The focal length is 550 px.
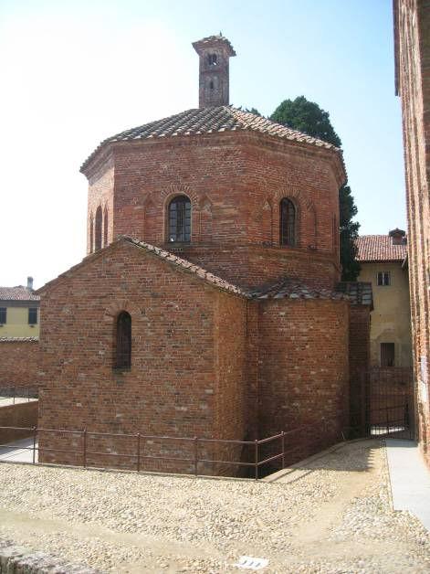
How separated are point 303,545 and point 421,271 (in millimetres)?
6541

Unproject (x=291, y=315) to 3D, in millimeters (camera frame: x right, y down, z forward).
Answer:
(1970, 739, 14062)

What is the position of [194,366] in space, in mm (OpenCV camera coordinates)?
(-429, 1707, 11695)

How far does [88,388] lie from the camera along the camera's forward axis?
12.4 metres

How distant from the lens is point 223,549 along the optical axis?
6.79 metres

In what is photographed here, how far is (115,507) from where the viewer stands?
845 cm

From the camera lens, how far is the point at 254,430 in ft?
45.5

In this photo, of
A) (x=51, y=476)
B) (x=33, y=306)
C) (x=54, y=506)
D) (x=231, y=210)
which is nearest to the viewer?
(x=54, y=506)

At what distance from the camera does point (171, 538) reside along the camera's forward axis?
7.16 m

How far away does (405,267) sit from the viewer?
32.0 m

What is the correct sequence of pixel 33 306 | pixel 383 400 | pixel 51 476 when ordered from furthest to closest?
pixel 33 306 > pixel 383 400 > pixel 51 476

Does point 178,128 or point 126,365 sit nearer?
point 126,365

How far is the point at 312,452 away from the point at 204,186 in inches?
309

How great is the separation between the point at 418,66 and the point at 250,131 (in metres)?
6.61

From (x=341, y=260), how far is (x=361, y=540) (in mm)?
19837

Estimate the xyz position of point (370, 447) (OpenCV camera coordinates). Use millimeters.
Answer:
(3899, 4025, 13750)

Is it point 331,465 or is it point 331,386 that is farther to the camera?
point 331,386

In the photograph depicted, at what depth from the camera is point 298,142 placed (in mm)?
16328

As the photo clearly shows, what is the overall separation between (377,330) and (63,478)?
2517 centimetres

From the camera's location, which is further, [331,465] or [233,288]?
[233,288]

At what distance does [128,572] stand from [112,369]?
6.44 metres

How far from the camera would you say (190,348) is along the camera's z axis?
11805 millimetres

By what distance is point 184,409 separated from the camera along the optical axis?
38.2 feet
